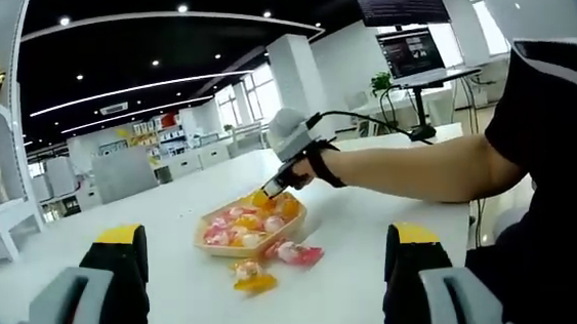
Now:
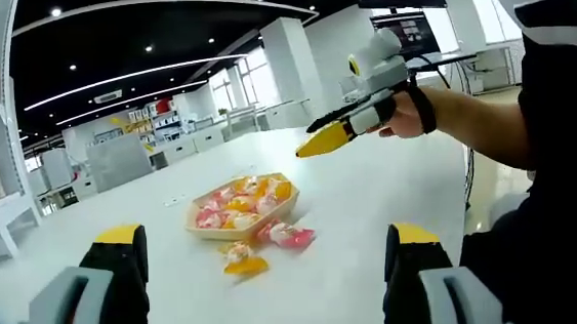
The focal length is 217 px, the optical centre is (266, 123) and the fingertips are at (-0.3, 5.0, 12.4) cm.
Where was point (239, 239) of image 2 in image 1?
[248, 256]
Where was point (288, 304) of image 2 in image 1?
[296, 318]
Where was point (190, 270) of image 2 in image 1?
[198, 285]
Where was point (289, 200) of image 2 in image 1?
[297, 219]
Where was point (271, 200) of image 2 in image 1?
[278, 219]
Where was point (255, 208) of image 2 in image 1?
[263, 226]
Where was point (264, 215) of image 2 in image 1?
[273, 234]
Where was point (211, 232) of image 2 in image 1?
[220, 249]
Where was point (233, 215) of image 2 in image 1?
[241, 233]
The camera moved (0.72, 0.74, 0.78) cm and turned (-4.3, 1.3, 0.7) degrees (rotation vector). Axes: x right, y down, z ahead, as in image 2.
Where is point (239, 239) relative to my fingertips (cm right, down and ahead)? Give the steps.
Same point in image 1: (248, 256)
Lens distortion: too large to triangulate
Estimated depth ≈ 27.3 cm
Right of the camera ≈ -3.7 cm
Down from the camera ≈ 16.3 cm
From the fingertips = (right, down, depth) − fingertips = (-3.7, 16.3, 27.3) − (-0.3, 5.0, 12.4) = (-3.4, 11.3, 14.9) cm
Is that point where the fingertips would close? no
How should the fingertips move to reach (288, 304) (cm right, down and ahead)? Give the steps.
Same point in image 1: (296, 318)
Lens distortion: too large to triangulate
Estimated depth ≈ 15.3 cm
Right of the camera ≈ 2.1 cm
Down from the camera ≈ 17.3 cm
From the fingertips = (right, down, depth) − fingertips = (2.1, 17.3, 15.3) − (-0.3, 5.0, 12.4) = (2.4, 12.3, 2.9) cm
Is that point where the fingertips would close? no
